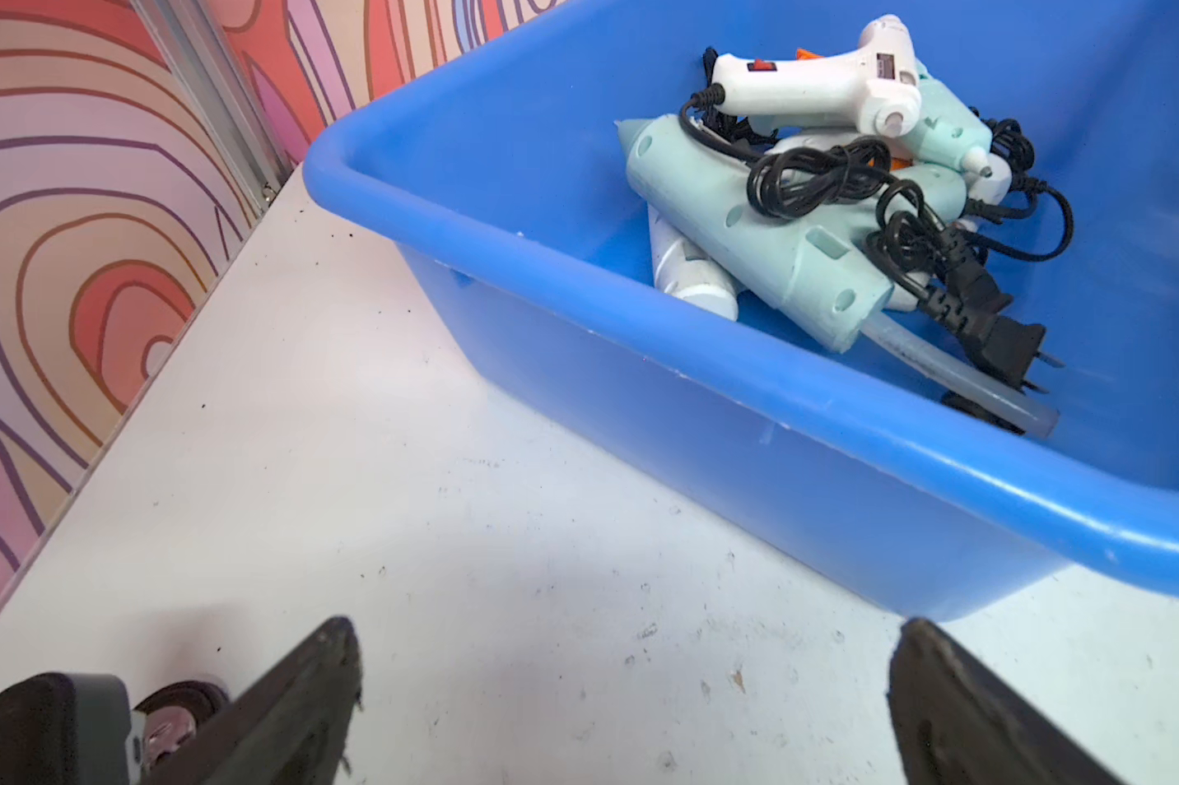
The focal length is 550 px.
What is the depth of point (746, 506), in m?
0.20
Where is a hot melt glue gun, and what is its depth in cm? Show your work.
Pixel: (852, 90)
Edges: (730, 115), (917, 70)
Size in the image = sqrt((917 - 730)^2 + (115 - 70)^2) = 192 px
True size ≈ 10.0 cm
Depth = focal length * true size / size in the image = 550 * 10.0 / 192 = 28.6 cm
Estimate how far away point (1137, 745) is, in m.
0.17
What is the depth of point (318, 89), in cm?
48.1
